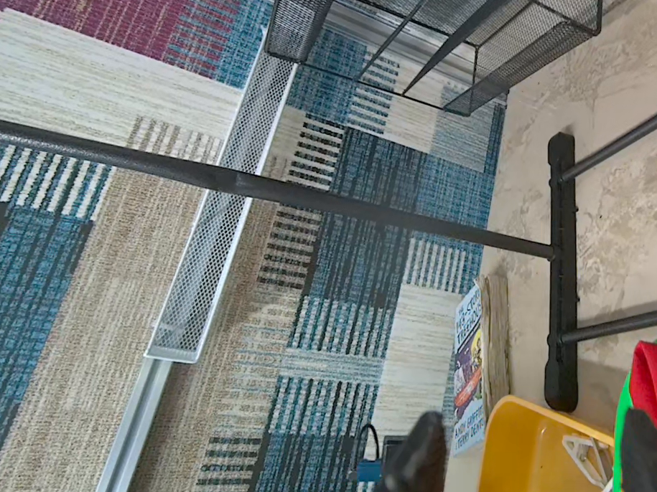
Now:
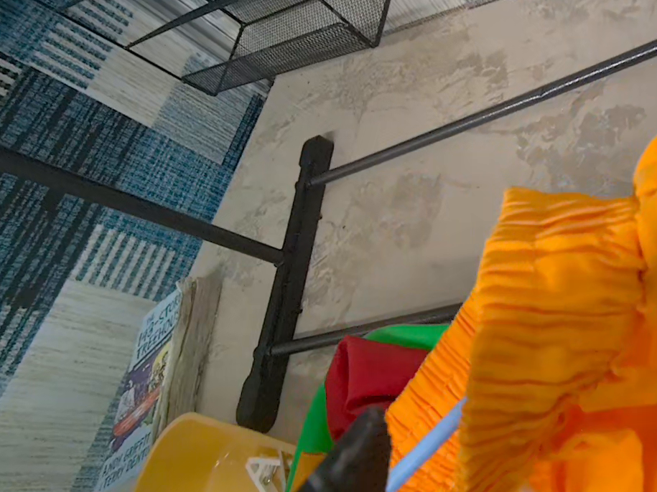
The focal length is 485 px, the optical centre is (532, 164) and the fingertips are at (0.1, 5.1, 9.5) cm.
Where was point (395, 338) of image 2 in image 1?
out of view
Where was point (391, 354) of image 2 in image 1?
out of view
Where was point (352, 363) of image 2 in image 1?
[654, 371]
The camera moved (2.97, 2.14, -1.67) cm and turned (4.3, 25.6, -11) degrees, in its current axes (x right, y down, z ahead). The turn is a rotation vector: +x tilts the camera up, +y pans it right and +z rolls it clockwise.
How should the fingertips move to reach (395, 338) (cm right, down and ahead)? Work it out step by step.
Same point in image 1: out of view, so can't triangulate
Depth ≈ 32.0 cm
Right of the camera ≈ -9.1 cm
Down from the camera ≈ 10.7 cm
From the fingertips = (right, down, depth) - fingertips = (-9.1, 10.7, 32.0) - (0.1, 5.1, 9.5) = (-9.2, 5.6, 22.5) cm
Is that point where the fingertips would close? no
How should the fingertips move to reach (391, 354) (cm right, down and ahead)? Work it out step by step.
Same point in image 1: out of view, so can't triangulate
Depth ≈ 30.6 cm
Right of the camera ≈ -8.9 cm
Down from the camera ≈ 11.2 cm
From the fingertips = (right, down, depth) - fingertips = (-8.9, 11.2, 30.6) - (0.1, 5.1, 9.5) = (-9.0, 6.1, 21.1) cm
Is that point where the fingertips would close? no
